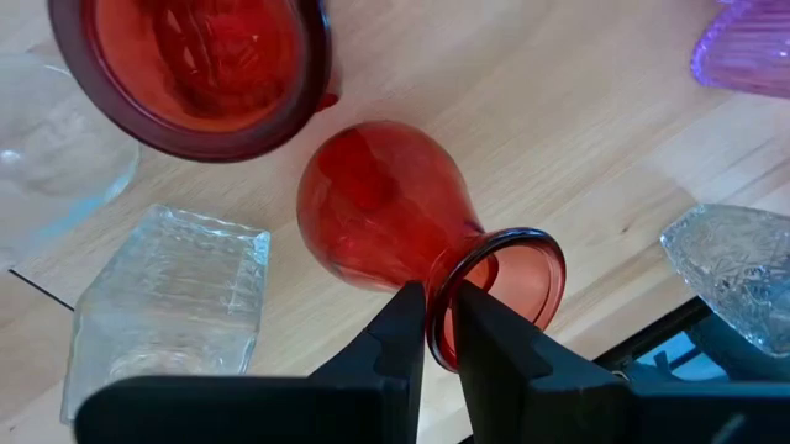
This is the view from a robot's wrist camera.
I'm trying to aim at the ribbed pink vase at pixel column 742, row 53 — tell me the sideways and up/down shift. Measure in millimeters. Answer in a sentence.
Centering the claw on the ribbed pink vase at pixel column 742, row 53 means moving it 148 mm right and 68 mm up.
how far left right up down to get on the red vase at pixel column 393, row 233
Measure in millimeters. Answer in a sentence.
Getting the TCP in line with the red vase at pixel column 393, row 233 takes 12 mm left and 12 mm up.
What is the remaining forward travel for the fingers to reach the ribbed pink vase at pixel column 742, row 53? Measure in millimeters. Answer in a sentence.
The remaining forward travel before the fingers are even with the ribbed pink vase at pixel column 742, row 53 is 103 mm.
